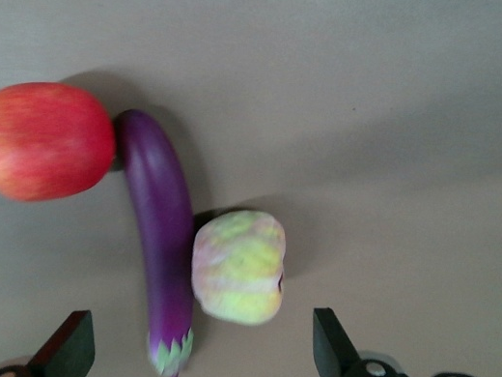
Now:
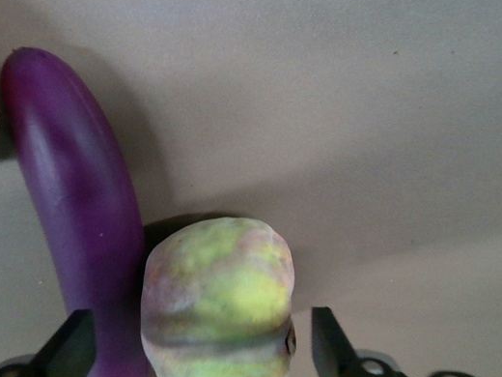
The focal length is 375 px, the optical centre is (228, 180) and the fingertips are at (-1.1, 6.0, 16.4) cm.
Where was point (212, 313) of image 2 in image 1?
[235, 265]
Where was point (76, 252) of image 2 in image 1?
[155, 229]
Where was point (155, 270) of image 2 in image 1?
[202, 240]
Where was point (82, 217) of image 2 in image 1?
[160, 209]
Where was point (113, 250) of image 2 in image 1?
[176, 229]
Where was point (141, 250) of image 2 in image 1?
[192, 229]
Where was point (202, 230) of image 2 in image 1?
[230, 218]
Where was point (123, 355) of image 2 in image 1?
[178, 294]
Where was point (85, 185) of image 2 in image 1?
[162, 190]
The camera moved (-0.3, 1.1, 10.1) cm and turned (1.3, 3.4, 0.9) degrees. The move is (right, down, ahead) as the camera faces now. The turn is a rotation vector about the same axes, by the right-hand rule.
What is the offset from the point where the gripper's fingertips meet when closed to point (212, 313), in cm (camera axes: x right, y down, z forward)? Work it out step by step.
Match in image 1: (235, 265)
Lens distortion: small
Corrected for the turn = (235, 265) rotated by (-1.3, -3.4, -0.9) degrees = (214, 274)
Disparity in y = 274 - 313 = -39 px
Pixels from centre = 274 - 180 = 94 px
Depth = (focal length · move down - pixels from centre · move ahead) / disparity = (375 · 1.1 - 94 · 10.1) / (-39) = (412.5 - 949.4) / (-39) = -536.9 / (-39) = 13.8 cm
Right of the camera = (x - centre x) · depth / focal length = (212 - 228) · 13.8 / 375 = -0.6 cm
Down from the camera = (y - centre y) · depth / focal length = (313 - 180) · 13.8 / 375 = 4.9 cm
From the fingertips = (right, down, depth) - fingertips = (-0.6, 4.9, 13.8) - (-1.1, 6.0, 16.4) = (0.5, -1.1, -2.6) cm
Between the fingers? maybe
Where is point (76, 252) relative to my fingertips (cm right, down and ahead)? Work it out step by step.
Match in image 1: (155, 229)
Lens distortion: small
Corrected for the turn = (155, 229) rotated by (-1.3, -3.4, -0.9) degrees = (132, 240)
Disparity in x = 132 - 76 = 56 px
Pixels from centre = 132 - 228 = -96 px
Depth = (focal length · move right - pixels from centre · move ahead) / disparity = (375 · (-0.3) - (-96) · 10.1) / 56 = (-112.5 - (-969.6)) / 56 = 857.1 / 56 = 15.3 cm
Right of the camera = (x - centre x) · depth / focal length = (76 - 228) · 15.3 / 375 = -6.2 cm
Down from the camera = (y - centre y) · depth / focal length = (252 - 180) · 15.3 / 375 = 2.9 cm
From the fingertips = (right, down, depth) - fingertips = (-6.2, 2.9, 15.3) - (-1.1, 6.0, 16.4) = (-5.1, -3.1, -1.1) cm
Between the fingers? no
